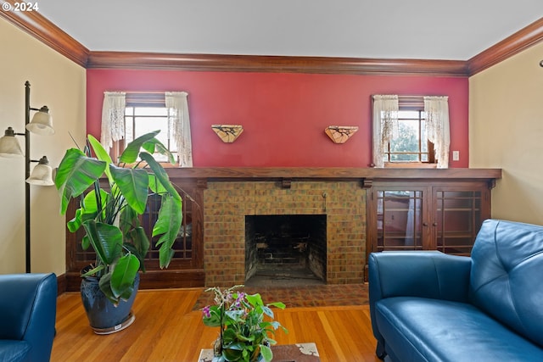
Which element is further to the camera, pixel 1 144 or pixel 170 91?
pixel 170 91

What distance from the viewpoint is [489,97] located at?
2990 millimetres

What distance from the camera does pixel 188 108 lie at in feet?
9.90

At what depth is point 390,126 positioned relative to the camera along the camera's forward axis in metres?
3.11

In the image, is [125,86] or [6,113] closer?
[6,113]

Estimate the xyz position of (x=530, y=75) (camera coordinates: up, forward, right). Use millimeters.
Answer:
(1045, 2539, 2574)

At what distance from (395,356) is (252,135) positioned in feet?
7.96

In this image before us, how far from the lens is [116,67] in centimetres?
295

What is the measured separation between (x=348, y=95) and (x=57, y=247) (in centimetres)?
359

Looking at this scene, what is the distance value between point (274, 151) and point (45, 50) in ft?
8.01

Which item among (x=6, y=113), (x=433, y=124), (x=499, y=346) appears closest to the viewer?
(x=499, y=346)

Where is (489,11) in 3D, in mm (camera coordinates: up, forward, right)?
(1458, 2197, 1870)

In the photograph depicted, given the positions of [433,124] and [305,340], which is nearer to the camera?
[305,340]

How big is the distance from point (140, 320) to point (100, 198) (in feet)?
3.53

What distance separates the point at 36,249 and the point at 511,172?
4828 mm

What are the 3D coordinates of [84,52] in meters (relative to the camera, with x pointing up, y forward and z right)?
(1.41, 2.81, -2.06)

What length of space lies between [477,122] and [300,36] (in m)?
2.43

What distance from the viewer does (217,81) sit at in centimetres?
304

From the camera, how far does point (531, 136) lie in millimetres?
2553

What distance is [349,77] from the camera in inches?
122

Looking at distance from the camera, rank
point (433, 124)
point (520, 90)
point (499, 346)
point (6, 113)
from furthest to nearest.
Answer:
point (433, 124) > point (520, 90) > point (6, 113) > point (499, 346)

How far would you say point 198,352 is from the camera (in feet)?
5.72

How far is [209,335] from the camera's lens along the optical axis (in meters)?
1.94
